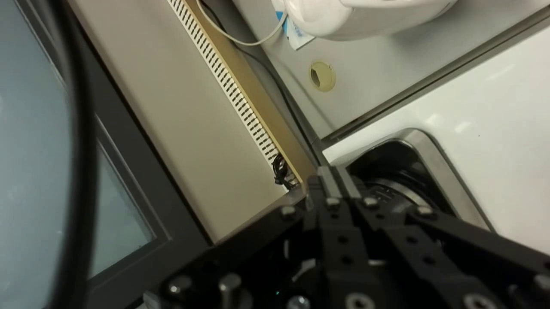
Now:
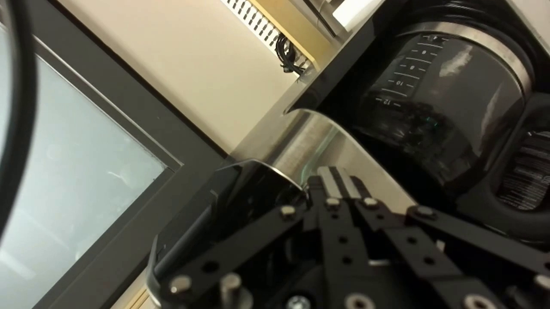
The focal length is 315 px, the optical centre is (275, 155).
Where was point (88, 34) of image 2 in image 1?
[132, 116]
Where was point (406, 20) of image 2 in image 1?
[373, 174]
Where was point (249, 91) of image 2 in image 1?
[245, 190]
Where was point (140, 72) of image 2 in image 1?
[162, 154]
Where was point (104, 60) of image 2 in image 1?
[137, 138]
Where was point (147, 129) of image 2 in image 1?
[151, 201]
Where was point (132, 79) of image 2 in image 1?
[154, 158]
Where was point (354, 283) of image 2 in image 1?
on the gripper
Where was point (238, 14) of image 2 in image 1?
[252, 131]
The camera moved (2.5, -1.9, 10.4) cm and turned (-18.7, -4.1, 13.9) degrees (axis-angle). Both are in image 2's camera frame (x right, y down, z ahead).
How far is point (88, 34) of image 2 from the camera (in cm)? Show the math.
Match in image 1: (132, 116)
Lens distortion: small
Corrected for the turn = (132, 116) rotated by (18.7, 4.1, -13.9) degrees = (130, 44)
Shift in x = 130 - 88 = 42 px
Pixels from centre = 130 - 275 = -145 px
Depth = (focal length * move right - pixels from centre * move ahead) / shift = (315 * 2.5 - (-145) * 10.4) / 42 = (787.5 - (-1508)) / 42 = 2295.5 / 42 = 54.7 cm
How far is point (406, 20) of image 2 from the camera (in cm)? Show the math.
Match in image 1: (373, 174)
Lens distortion: small
Corrected for the turn = (373, 174) rotated by (18.7, 4.1, -13.9) degrees = (392, 40)
Shift in y = 40 - 20 = 20 px
Pixels from centre = 40 - 155 = -115 px
Depth = (focal length * move down - pixels from centre * move ahead) / shift = (315 * (-1.9) - (-115) * 10.4) / 20 = (-598.5 - (-1196)) / 20 = 597.5 / 20 = 29.9 cm
